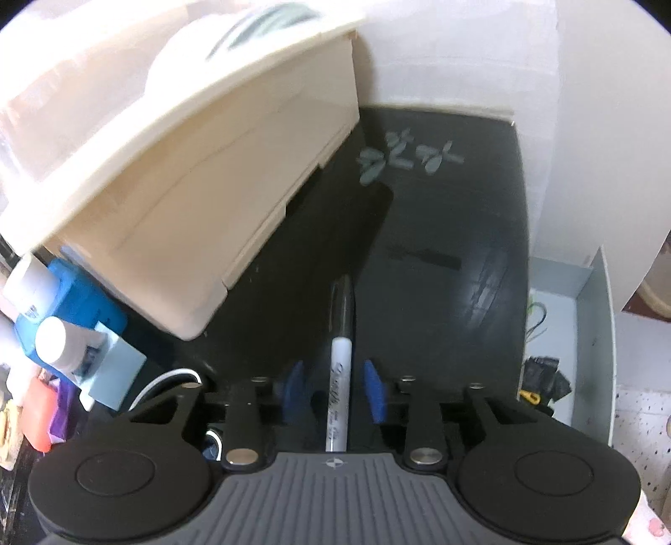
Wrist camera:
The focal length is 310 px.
How far does the surface at [186, 319] lie from the point of view of this shot? Answer in a sentence.

In this image, the depth of the surface at [186, 319] is roughly 199 mm.

Give me the depth of the surface at [378, 292]. Answer in a sentence.

Seen from the camera, the surface at [378, 292] lies at a depth of 211 mm.

depth from camera for the black table at [440, 218]
Answer in a sentence. If it isn't there, say 'absent'.

From where the picture was taken, the black table at [440, 218] is about 243 mm away.

Looking at this photo, what's the depth of the cream plastic bin at [201, 168]? Answer in a sentence. If it isn't there, say 'absent'.

From where the picture was taken, the cream plastic bin at [201, 168] is about 169 mm away.

